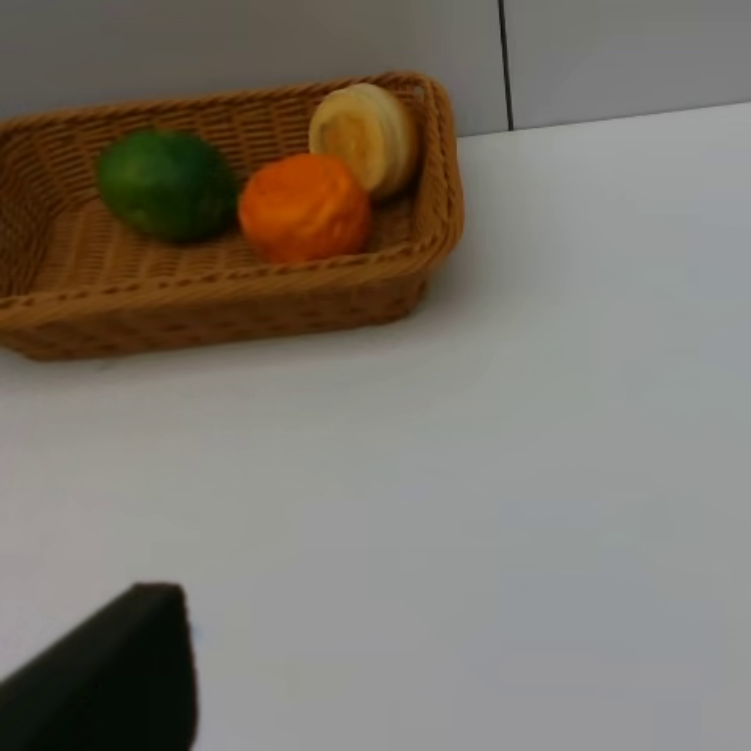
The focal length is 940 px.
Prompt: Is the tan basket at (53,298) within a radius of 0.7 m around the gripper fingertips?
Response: yes

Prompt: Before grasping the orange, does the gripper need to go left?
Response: yes

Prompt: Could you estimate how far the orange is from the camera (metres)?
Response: 0.529 m

